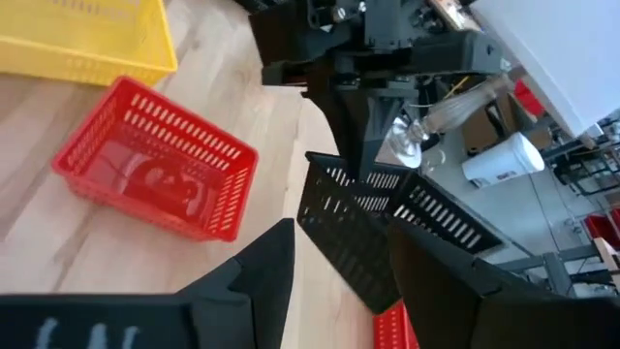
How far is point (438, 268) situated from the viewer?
7.2 cm

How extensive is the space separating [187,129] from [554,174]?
18.458ft

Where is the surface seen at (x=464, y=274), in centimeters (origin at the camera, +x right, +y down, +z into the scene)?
(3.2, 2.0, 6.6)

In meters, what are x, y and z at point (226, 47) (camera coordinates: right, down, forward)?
(-0.127, -0.197, 0.472)

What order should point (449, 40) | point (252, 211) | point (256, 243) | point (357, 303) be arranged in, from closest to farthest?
point (256, 243), point (449, 40), point (252, 211), point (357, 303)

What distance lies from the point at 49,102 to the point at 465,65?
0.347 metres

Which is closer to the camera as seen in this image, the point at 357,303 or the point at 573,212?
the point at 357,303

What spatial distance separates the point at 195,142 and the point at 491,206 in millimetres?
3568

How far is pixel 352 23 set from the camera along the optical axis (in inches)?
7.52

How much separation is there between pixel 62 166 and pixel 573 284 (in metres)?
3.511

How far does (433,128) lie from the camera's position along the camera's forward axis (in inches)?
23.12

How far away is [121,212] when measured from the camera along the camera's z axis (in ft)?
0.953

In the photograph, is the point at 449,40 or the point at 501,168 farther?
the point at 501,168

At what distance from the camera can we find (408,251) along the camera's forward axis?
0.088 metres

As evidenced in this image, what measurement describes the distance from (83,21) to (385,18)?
0.335 meters

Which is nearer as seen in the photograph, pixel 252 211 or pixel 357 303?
pixel 252 211

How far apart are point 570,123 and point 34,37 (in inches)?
24.80

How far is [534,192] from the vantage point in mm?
4203

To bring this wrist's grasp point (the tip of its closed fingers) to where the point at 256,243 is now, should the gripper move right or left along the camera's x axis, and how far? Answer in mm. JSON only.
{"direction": "left", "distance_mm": 25}

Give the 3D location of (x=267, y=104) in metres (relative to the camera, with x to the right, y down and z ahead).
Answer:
(-0.065, -0.113, 0.480)

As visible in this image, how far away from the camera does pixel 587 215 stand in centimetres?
391.7

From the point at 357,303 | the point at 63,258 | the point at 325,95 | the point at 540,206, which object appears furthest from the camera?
the point at 540,206

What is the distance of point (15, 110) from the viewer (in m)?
0.270

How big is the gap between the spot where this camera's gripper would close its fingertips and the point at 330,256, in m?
0.092

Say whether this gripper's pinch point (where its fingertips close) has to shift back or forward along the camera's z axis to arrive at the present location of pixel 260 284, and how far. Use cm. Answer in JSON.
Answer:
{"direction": "back", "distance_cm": 4.7}

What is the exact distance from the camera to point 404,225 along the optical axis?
0.096 meters

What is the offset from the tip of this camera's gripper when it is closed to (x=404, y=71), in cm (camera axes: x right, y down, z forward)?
(4.8, -8.5, 8.7)
